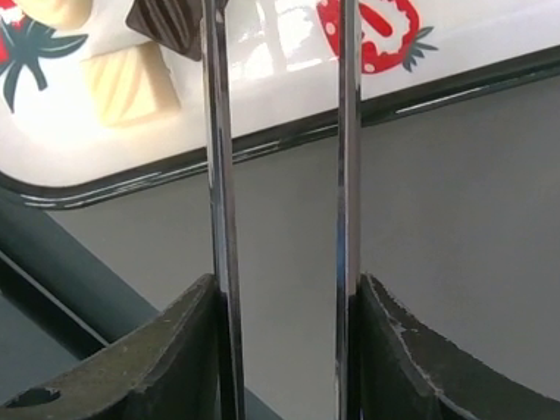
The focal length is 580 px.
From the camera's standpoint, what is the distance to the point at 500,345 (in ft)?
0.732

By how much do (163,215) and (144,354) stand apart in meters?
0.138

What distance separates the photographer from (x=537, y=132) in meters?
0.199

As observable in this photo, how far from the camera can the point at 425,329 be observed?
0.105m

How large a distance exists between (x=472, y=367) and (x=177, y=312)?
0.184 ft

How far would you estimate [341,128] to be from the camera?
201mm

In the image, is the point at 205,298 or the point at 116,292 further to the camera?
the point at 116,292

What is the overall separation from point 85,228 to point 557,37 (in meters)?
0.185

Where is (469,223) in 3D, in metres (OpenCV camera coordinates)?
(0.070, 0.005, 0.211)

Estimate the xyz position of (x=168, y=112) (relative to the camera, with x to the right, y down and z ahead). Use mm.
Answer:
(-39, -34, 203)

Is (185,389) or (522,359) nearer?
(185,389)

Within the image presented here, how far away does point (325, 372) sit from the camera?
23.6 cm

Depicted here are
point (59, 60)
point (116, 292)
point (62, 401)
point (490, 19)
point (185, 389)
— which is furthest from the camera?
point (116, 292)

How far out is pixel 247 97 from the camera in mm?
203

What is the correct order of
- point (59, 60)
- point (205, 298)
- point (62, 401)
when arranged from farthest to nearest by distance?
point (59, 60)
point (205, 298)
point (62, 401)

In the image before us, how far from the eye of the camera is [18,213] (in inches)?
9.76

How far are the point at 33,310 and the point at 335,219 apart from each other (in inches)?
5.32

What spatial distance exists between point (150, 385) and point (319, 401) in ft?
0.572

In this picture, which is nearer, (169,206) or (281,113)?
(281,113)

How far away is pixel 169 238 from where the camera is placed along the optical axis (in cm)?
22.9

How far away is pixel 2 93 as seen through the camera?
0.215 m

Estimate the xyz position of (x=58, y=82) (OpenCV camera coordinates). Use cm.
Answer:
(-8.1, -4.6, 21.2)

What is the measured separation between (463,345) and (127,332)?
14.5 centimetres
